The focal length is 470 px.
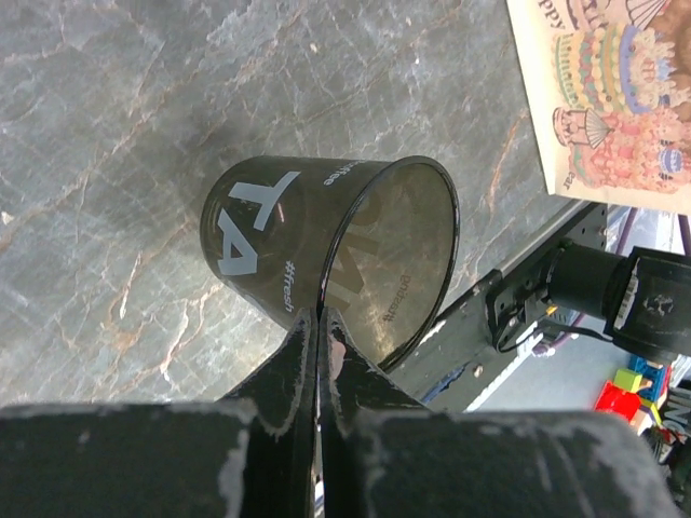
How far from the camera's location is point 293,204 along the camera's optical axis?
0.161 metres

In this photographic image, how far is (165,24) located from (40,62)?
2.13 inches

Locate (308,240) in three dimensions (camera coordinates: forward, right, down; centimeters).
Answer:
(14.9, -1.2, -0.6)

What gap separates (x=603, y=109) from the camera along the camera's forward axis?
35.0cm

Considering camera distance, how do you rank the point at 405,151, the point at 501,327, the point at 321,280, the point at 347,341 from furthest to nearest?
the point at 501,327 > the point at 405,151 > the point at 321,280 > the point at 347,341

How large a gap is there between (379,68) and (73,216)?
18.8cm

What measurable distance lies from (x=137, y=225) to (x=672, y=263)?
0.387 metres

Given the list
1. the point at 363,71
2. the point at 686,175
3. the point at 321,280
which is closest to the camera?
the point at 321,280

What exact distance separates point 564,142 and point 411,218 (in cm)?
26.3

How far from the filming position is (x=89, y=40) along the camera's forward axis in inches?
7.25

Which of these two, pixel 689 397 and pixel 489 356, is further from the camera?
pixel 689 397

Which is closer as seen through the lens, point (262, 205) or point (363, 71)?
point (262, 205)

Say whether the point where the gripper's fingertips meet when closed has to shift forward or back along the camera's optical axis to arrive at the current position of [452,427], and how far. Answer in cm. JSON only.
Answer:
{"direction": "back", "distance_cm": 11.6}

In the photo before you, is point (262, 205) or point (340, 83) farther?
point (340, 83)

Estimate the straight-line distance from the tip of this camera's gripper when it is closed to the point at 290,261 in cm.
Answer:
2.1

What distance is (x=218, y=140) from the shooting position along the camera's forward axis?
0.755 ft

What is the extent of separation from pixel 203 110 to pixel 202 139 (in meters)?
0.014

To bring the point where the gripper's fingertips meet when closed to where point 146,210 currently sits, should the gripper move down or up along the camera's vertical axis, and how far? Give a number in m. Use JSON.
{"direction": "up", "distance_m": 0.042}

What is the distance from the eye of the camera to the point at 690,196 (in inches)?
13.65

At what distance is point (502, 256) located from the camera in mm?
423

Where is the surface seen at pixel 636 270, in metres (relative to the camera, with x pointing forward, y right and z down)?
(0.394, 0.240, 0.009)

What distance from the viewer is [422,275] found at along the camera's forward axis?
0.203 m

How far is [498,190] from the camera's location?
391mm

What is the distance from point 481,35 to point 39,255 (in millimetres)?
305

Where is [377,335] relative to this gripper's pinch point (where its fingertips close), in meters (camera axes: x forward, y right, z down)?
(0.045, 0.022, 0.013)

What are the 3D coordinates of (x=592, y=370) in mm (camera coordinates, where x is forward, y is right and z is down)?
(634, 328, 149)

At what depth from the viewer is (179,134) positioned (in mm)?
217
